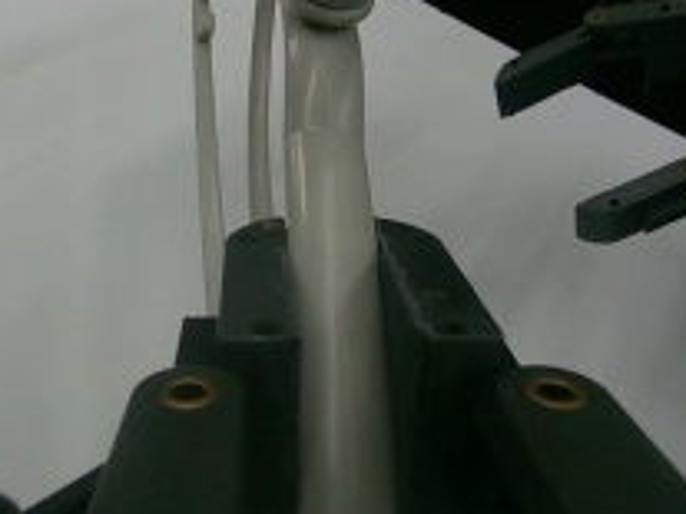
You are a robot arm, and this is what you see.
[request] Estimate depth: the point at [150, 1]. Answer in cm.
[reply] about 42.6 cm
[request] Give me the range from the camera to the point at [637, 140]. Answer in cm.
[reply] about 49.0 cm
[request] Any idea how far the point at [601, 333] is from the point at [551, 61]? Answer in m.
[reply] about 0.141 m
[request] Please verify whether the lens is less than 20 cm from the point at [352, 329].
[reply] yes
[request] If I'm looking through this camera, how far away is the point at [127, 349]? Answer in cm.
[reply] about 26.7 cm
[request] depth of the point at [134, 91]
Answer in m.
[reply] about 0.366 m
